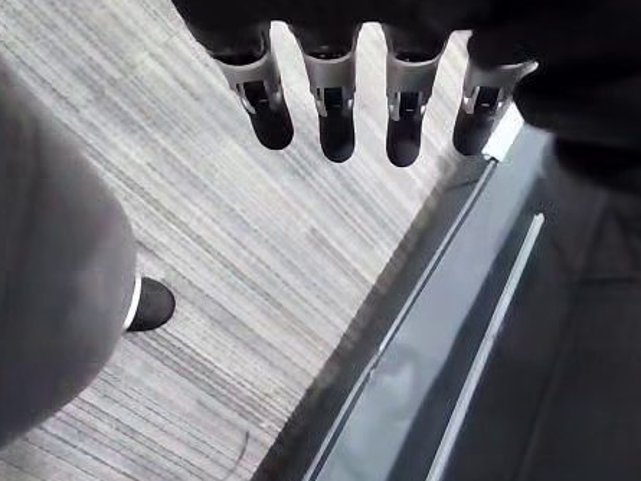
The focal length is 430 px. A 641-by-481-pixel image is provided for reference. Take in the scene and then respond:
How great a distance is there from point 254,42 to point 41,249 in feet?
0.426

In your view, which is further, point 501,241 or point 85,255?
point 501,241

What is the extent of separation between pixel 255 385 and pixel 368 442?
7.05 inches

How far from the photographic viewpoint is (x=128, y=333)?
0.564 metres

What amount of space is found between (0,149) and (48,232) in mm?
36

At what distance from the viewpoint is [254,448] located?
608 millimetres

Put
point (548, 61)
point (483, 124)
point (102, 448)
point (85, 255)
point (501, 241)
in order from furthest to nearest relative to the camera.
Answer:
point (501, 241) > point (102, 448) > point (85, 255) > point (483, 124) > point (548, 61)

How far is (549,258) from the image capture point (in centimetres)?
72.8

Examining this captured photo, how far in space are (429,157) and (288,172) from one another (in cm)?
30.6

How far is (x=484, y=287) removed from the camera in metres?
0.653

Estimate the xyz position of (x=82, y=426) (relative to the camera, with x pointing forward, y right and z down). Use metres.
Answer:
(0.527, -0.262, 0.210)

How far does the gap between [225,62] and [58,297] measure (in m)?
0.131

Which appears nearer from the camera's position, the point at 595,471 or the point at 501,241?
the point at 595,471

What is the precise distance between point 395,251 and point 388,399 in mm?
289

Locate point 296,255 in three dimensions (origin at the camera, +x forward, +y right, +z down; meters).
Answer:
(0.680, -0.035, 0.024)

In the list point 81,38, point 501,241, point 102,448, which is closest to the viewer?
point 102,448

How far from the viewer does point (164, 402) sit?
1.867 ft

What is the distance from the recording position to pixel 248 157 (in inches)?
26.23

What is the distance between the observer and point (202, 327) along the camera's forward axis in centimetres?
60.3

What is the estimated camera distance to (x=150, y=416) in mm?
560

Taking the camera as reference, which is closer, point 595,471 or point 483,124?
point 483,124

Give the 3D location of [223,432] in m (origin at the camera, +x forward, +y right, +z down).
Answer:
(0.595, -0.125, 0.255)

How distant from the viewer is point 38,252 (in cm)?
18.5
